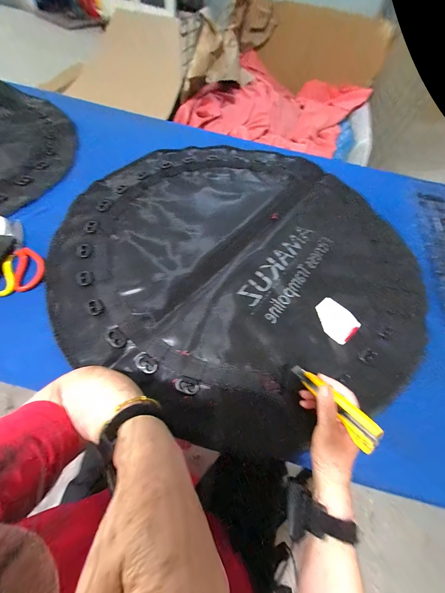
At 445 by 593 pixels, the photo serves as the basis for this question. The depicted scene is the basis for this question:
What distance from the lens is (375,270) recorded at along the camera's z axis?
562 millimetres

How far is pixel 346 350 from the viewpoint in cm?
45.7

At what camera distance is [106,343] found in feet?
1.34

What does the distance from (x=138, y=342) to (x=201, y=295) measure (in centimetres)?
15.9

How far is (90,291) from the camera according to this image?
0.46 meters

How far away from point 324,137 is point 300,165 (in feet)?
2.94

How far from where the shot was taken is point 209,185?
720mm

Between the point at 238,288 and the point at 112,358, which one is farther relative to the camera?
the point at 238,288

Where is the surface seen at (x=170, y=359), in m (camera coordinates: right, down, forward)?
(-0.097, 0.117, 0.412)

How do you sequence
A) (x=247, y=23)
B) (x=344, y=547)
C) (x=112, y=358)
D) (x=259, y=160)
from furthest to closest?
1. (x=247, y=23)
2. (x=259, y=160)
3. (x=112, y=358)
4. (x=344, y=547)

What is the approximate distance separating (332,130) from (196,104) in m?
0.85

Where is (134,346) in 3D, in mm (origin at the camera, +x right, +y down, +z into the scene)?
(-167, 95, 416)

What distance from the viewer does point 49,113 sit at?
74.7 centimetres

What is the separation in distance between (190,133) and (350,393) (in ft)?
3.86

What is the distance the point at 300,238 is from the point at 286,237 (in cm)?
3.7

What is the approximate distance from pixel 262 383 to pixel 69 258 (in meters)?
0.49

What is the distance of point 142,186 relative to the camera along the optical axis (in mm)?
662

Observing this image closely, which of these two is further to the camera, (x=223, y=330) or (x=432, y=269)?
(x=432, y=269)

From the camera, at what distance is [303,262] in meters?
0.56

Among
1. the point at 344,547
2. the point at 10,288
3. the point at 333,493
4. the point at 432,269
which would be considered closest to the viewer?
the point at 344,547

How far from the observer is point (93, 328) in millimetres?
417

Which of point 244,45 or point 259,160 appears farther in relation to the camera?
point 244,45

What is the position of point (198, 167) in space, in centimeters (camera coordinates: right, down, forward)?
(-8.1, -43.3, 74.1)
